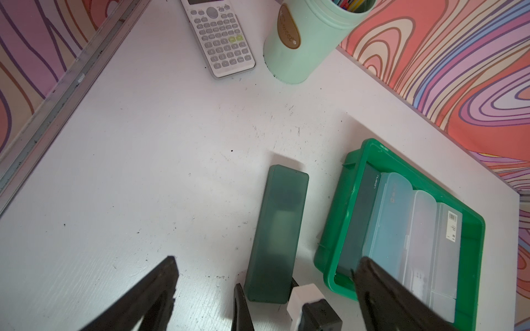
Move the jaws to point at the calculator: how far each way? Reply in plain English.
That's 7.5 cm left and 12.4 cm up.
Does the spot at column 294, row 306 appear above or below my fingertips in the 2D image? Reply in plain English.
In the 2D image, the spot at column 294, row 306 is below the fingertips.
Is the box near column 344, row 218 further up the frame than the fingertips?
Yes.
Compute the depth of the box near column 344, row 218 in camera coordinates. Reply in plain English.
That's 29.9 cm.
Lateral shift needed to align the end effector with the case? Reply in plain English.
Around 2.0 cm right.
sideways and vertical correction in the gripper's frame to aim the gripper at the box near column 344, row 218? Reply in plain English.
It's 12.6 cm right and 12.2 cm down.
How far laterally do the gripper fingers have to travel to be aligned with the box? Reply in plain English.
It's 12.6 cm right.
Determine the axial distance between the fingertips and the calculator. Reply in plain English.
The calculator: 30.4 cm.
